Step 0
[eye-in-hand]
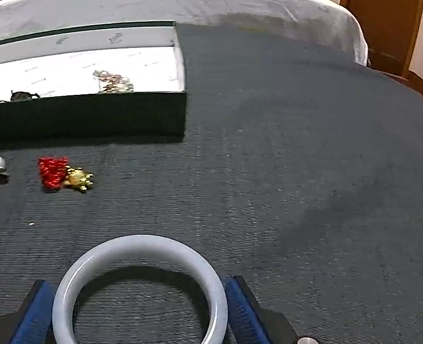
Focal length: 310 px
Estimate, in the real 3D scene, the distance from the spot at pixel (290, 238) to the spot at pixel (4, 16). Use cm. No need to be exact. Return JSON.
{"result_cm": 69}
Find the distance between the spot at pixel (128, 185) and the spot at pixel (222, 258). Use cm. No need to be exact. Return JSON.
{"result_cm": 7}
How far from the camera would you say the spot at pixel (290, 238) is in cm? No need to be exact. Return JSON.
{"result_cm": 16}
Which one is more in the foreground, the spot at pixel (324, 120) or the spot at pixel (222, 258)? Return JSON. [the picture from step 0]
{"result": "spot at pixel (222, 258)"}
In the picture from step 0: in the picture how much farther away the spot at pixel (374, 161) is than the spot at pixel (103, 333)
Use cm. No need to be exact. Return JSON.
{"result_cm": 12}
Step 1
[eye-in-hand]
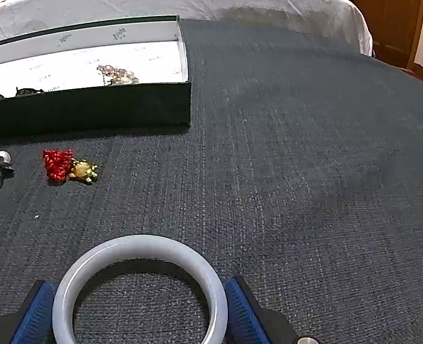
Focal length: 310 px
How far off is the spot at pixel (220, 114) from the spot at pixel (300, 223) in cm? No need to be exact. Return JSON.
{"result_cm": 11}
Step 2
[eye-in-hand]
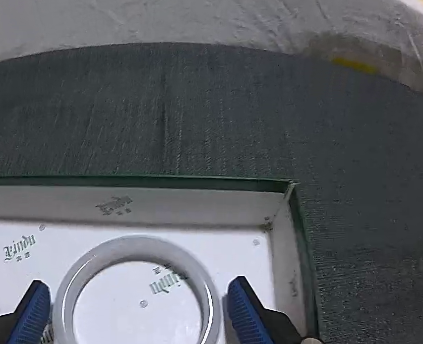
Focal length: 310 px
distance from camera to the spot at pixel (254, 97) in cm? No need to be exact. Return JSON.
{"result_cm": 24}
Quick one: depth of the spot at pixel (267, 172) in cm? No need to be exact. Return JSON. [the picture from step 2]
{"result_cm": 19}
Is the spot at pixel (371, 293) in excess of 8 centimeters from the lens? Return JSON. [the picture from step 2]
{"result": true}
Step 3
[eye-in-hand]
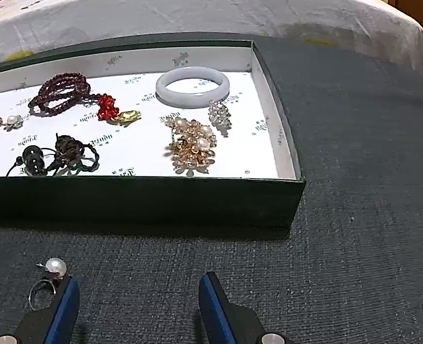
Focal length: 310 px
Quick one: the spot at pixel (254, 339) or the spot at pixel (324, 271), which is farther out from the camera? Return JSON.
{"result": "spot at pixel (324, 271)"}
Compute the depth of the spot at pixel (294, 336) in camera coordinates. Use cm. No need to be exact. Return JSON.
{"result_cm": 12}
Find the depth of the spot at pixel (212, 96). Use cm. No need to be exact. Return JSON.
{"result_cm": 26}
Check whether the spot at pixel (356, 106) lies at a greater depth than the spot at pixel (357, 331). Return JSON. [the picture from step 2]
{"result": true}
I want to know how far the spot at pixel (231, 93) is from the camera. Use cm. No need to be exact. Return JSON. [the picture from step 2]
{"result_cm": 24}
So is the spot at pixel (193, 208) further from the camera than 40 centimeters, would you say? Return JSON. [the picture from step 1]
{"result": false}
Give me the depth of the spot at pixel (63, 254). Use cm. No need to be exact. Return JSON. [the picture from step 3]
{"result_cm": 15}
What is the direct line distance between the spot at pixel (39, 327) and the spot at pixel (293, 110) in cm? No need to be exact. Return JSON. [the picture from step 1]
{"result_cm": 24}
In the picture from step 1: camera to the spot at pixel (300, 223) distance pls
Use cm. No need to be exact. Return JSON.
{"result_cm": 16}
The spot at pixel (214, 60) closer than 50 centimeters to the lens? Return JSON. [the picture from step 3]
{"result": true}
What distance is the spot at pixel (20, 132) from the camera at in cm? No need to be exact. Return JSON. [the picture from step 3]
{"result_cm": 24}
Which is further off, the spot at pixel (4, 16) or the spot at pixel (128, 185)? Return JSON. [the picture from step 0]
{"result": "spot at pixel (4, 16)"}
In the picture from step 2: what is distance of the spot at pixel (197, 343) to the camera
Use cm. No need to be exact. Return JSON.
{"result_cm": 11}
